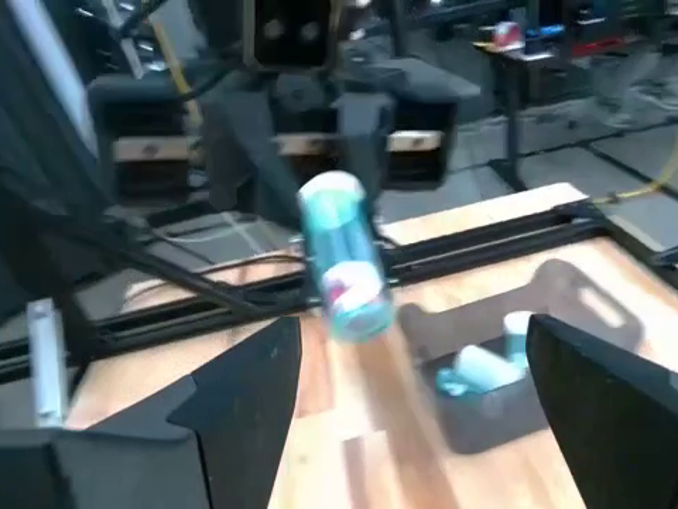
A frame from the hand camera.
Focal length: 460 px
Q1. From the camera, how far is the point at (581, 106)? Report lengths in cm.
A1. 324.1

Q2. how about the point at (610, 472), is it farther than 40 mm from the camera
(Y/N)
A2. Y

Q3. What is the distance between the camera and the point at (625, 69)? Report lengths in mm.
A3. 2740

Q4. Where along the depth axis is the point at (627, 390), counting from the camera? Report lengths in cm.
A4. 6.5

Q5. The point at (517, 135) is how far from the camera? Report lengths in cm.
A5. 259.2

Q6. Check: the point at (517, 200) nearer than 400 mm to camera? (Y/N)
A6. N

